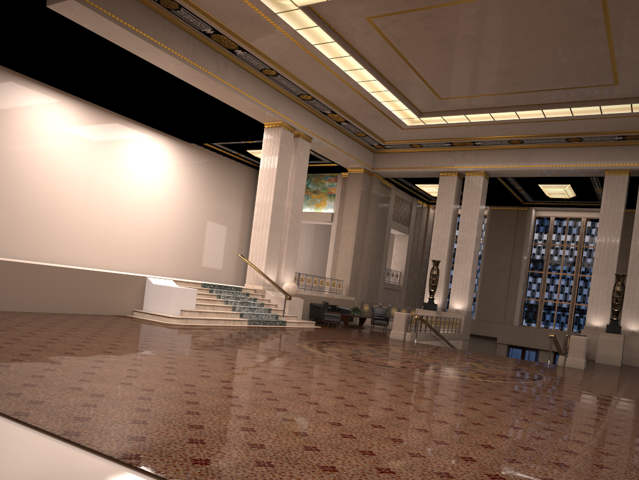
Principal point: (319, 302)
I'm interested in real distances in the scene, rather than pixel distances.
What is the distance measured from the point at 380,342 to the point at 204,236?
1157 cm

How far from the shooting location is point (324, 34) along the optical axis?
13342 millimetres

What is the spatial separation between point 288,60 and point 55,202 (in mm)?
8551

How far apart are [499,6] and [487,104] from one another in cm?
561

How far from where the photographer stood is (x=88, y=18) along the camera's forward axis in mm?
11861

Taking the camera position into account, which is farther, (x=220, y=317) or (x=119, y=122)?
(x=119, y=122)

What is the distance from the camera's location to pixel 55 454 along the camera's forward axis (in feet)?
10.4

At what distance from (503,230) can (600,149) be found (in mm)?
8413

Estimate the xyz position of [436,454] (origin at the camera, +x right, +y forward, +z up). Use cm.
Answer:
(87, 408, -112)

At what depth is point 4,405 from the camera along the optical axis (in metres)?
3.96

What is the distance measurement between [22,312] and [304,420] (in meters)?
8.28

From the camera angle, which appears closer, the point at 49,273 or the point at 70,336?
the point at 70,336

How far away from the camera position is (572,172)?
19.2m

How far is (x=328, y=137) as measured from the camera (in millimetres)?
19729

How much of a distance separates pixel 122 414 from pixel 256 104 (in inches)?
544

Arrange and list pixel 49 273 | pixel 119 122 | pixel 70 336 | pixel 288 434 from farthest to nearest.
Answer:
pixel 119 122 → pixel 49 273 → pixel 70 336 → pixel 288 434

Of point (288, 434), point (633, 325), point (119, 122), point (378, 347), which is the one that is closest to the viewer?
point (288, 434)

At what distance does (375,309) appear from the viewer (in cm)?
2137

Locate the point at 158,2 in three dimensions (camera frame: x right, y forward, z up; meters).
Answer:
(-3.68, 12.60, 6.87)

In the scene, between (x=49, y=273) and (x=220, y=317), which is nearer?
(x=49, y=273)

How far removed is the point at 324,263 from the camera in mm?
31525

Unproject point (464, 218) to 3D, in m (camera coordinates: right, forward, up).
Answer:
(5.51, 20.88, 3.21)

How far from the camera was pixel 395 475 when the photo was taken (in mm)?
3469
